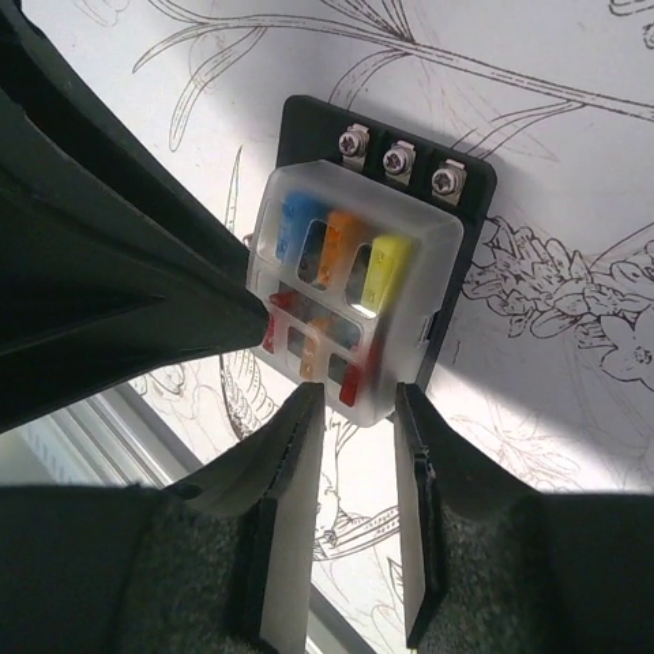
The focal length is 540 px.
Prompt: Please estimate the fingertips' distance from the blue fuse at [301, 207]. A rough figure will do.
Response: Around 5 centimeters

